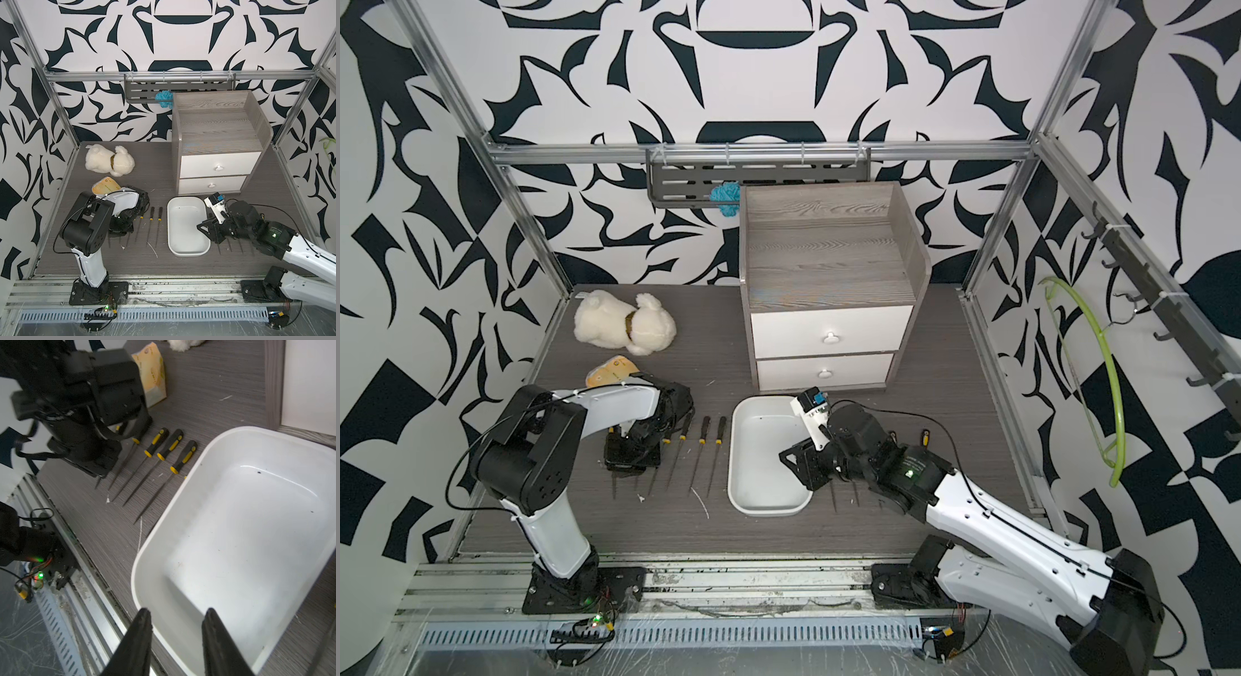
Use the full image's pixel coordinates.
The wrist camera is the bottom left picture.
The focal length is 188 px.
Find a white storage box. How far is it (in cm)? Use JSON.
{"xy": [241, 529], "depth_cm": 25.0}
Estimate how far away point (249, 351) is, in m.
0.345
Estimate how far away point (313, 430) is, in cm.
22.6
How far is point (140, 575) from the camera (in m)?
0.240
